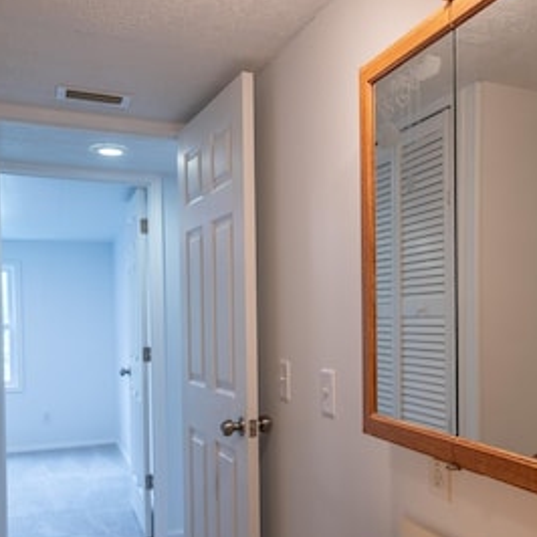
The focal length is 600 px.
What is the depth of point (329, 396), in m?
1.644
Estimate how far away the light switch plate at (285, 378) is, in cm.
192.1
